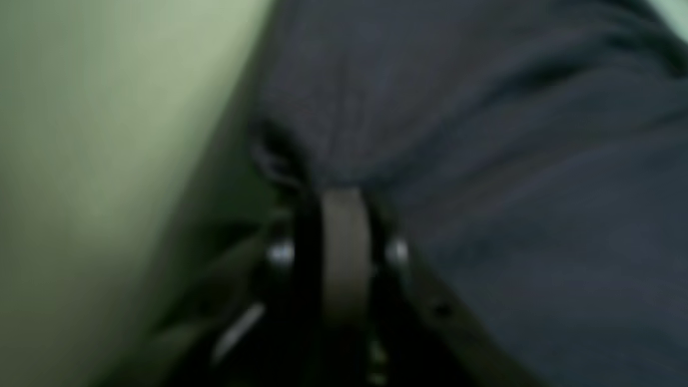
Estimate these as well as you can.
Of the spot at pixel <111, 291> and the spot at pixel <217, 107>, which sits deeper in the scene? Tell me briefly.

The spot at pixel <217, 107> is more distant.

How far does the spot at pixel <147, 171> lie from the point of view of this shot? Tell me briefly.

Roughly 269 millimetres from the viewpoint.

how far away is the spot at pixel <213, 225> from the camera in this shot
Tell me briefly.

I'd say 275 millimetres.

